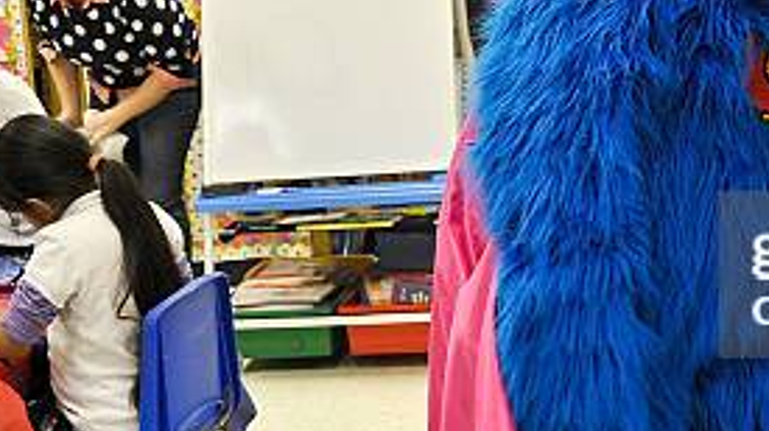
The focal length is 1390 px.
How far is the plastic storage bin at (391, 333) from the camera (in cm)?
406.2
